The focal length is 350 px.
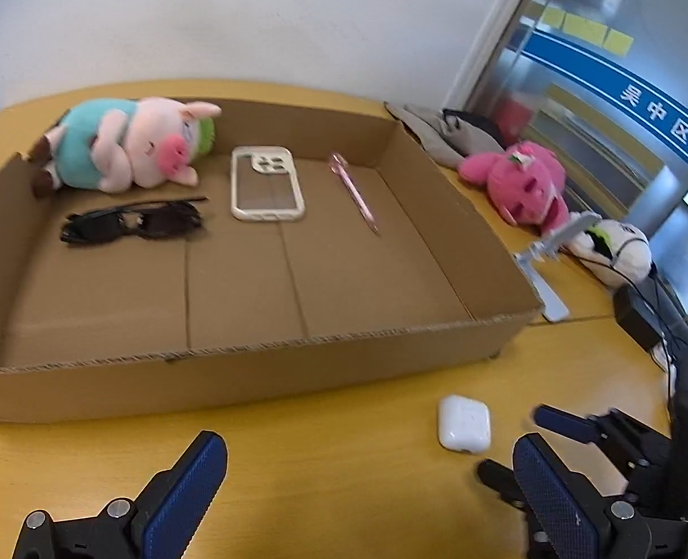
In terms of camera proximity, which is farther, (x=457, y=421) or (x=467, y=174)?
(x=467, y=174)

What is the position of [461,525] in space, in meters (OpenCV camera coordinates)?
(0.076, 0.160, 0.176)

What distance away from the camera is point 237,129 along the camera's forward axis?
388mm

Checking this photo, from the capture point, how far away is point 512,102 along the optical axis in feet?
2.886

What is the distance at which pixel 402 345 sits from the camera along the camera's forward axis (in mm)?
193

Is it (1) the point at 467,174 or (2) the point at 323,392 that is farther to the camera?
(1) the point at 467,174

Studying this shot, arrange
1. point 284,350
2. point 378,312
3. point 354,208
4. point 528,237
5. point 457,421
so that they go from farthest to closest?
1. point 528,237
2. point 354,208
3. point 378,312
4. point 457,421
5. point 284,350

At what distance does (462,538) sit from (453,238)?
0.278 meters

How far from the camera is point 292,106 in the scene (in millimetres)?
389

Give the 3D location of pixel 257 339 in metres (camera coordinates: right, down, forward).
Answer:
(-0.061, 0.041, 0.234)

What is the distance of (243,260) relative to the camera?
0.285 m

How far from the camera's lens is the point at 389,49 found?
0.785 meters

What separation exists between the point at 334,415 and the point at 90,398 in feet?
0.501

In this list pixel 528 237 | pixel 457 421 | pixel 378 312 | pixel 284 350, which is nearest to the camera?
pixel 284 350

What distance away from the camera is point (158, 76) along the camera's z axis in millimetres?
646

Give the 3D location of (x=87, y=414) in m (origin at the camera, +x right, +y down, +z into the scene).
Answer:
(-0.151, 0.069, 0.147)

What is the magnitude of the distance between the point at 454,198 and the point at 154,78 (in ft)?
2.537

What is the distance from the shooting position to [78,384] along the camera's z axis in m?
0.118

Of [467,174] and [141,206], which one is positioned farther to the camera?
[467,174]

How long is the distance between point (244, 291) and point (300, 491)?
0.153 m

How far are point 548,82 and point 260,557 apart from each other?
111.9cm

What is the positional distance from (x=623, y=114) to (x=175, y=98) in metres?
0.880

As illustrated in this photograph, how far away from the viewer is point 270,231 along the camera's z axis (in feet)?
1.059
